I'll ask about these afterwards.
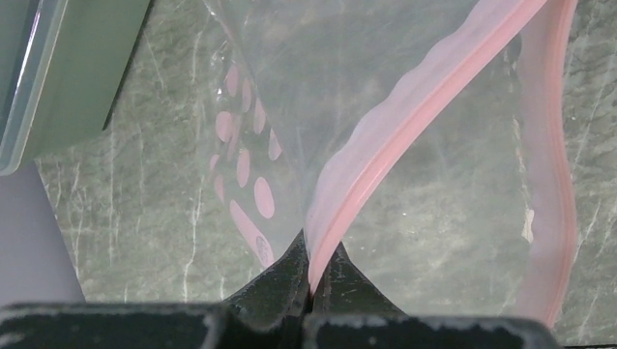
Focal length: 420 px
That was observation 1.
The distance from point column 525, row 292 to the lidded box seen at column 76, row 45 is four hundred twenty-eight millimetres.
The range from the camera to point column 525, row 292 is three hundred fifty-seven millimetres.
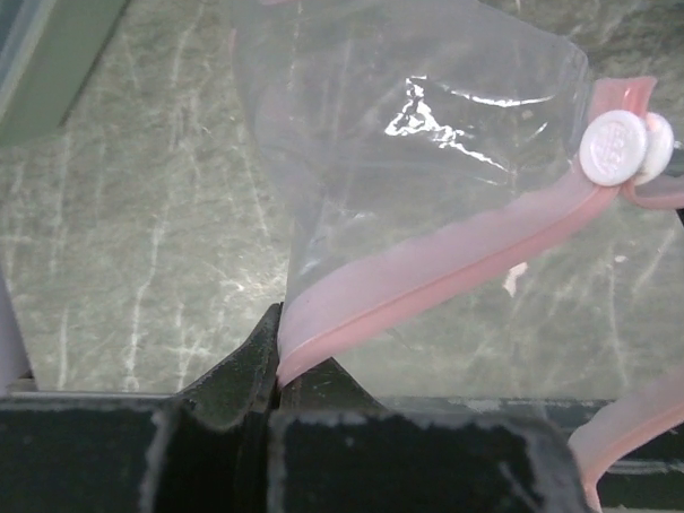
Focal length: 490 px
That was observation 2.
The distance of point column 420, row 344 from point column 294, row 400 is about three hundred ninety millimetres.
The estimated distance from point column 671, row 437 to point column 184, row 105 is five hundred twenty-four millimetres.
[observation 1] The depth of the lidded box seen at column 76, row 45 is three hundred forty millimetres.
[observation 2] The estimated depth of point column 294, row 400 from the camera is eighty millimetres.
